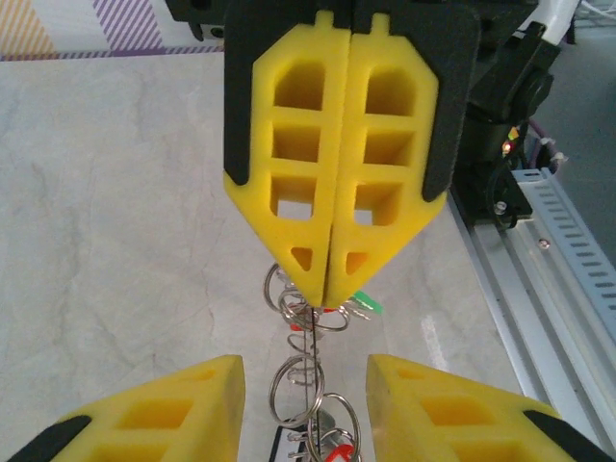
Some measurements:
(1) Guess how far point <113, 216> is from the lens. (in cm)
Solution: 38.6 cm
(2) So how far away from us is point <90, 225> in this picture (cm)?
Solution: 37.8 cm
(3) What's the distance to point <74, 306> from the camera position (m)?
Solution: 0.324 m
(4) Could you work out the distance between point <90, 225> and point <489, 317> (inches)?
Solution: 15.1 in
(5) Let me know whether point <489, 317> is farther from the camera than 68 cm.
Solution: No
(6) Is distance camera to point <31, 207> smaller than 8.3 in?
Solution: No
